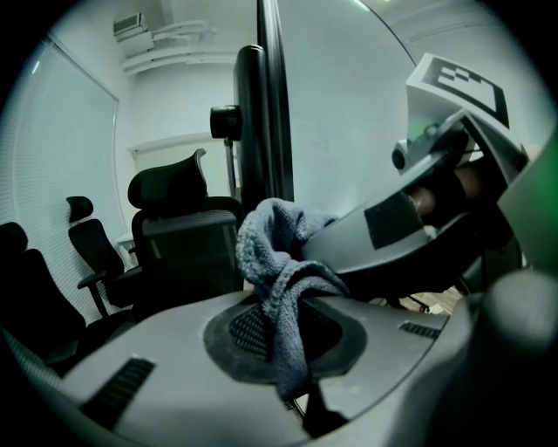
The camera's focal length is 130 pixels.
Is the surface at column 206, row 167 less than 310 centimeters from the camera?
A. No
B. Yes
B.
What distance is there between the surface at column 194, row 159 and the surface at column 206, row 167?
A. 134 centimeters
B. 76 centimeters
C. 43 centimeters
A.
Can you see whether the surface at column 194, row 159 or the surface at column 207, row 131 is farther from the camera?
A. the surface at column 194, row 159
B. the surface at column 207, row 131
B.
